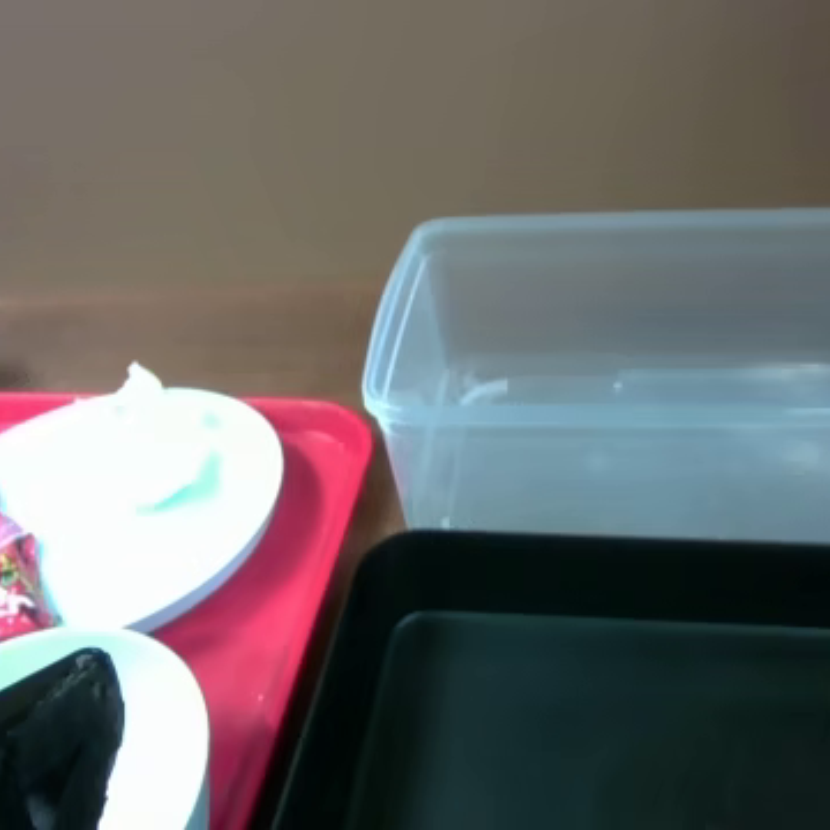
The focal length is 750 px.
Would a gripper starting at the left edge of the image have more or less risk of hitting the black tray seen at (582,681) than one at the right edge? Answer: Less
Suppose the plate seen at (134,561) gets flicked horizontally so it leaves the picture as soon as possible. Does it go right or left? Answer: Left
